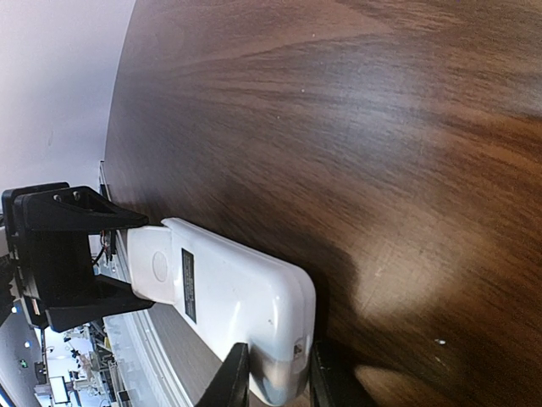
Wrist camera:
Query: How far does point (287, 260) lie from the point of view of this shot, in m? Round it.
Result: Estimated at 0.11 metres.
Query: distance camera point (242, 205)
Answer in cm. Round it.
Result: About 13 centimetres.
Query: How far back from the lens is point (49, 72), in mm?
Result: Around 449 millimetres.
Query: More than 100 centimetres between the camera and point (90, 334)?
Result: yes
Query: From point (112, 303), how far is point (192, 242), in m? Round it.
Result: 0.09 metres or so.
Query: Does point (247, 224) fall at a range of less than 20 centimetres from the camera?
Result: yes
